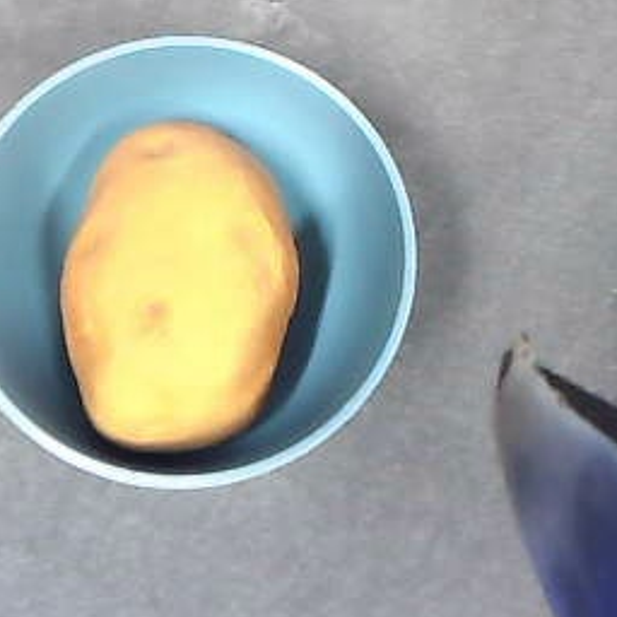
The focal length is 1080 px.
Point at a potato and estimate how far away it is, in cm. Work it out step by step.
Position in the image: (179, 275)
Edges: (132, 444), (224, 134)
Size in pixels = √((224 - 132)² + (444 - 134)²) = 323 px
Actual size ≈ 8.7 cm
Depth = focal length · actual size / size in pixels = 1080 · 8.7 / 323 = 29.1 cm
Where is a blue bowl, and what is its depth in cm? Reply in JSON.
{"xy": [34, 162], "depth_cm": 31.2}
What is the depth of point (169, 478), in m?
0.26
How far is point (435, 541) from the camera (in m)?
0.30
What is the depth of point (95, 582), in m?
0.30
